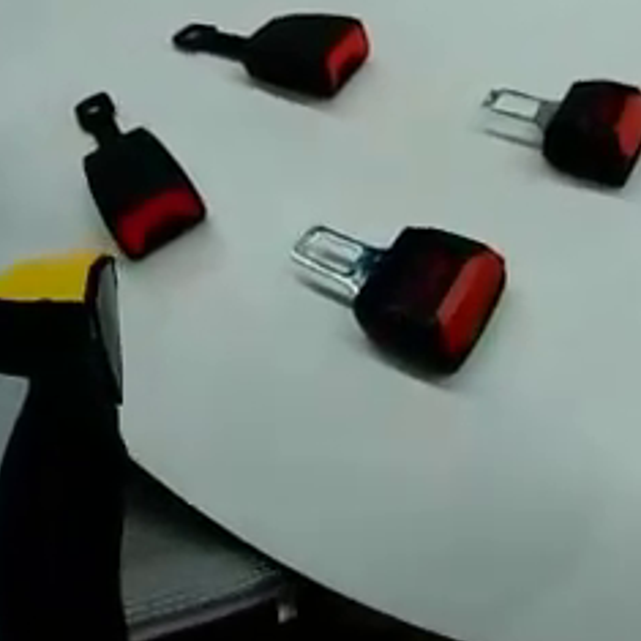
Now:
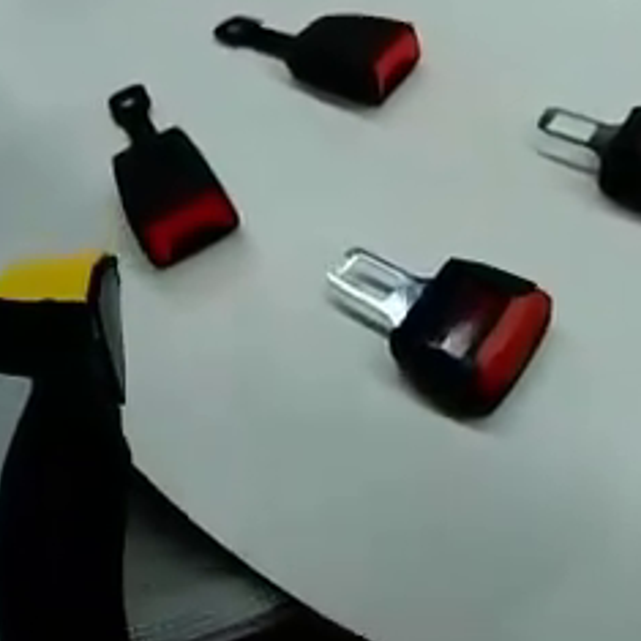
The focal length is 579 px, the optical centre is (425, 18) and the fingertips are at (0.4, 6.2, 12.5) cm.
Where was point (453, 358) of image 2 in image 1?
[414, 321]
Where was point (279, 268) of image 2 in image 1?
[246, 251]
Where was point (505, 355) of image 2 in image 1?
[465, 316]
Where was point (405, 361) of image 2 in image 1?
[370, 327]
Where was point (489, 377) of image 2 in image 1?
[451, 337]
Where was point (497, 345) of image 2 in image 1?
[456, 306]
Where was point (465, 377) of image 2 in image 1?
[427, 339]
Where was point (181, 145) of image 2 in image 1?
[147, 144]
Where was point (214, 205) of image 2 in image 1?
[181, 198]
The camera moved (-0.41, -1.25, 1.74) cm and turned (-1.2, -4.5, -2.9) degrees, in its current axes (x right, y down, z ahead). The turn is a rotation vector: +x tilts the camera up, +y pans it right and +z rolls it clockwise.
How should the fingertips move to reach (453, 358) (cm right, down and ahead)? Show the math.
Match in image 1: (414, 321)
Lens distortion: too large to triangulate
Depth by eye: about 17.4 cm
Right of the camera: about 1.0 cm
Down from the camera: about 11.7 cm
Offset = (right, down, depth) - fingertips = (1.0, 11.7, 17.4) - (0.4, 6.2, 12.5) = (0.6, 5.5, 4.9) cm
Between the fingers? no
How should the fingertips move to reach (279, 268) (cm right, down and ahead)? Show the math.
Match in image 1: (246, 251)
Lens distortion: large, but it mostly cancels out here
Corrected for the turn = (246, 251) rotated by (1.2, 4.5, 2.9) degrees = (285, 224)
Parallax in y = 224 - 268 = -44 px
Pixels from centre = 224 - 18 = 206 px
Depth = (focal length * move down - pixels from centre * move ahead) / parallax = (579 * (-1.25) - 206 * 1.74) / (-44) = (-723.75 - 358.44) / (-44) = -1082.19 / (-44) = 24.6 cm
Right of the camera: about -6.8 cm
Down from the camera: about 11.7 cm
Offset = (right, down, depth) - fingertips = (-6.8, 11.7, 24.6) - (0.4, 6.2, 12.5) = (-7.2, 5.5, 12.1) cm
Between the fingers? no
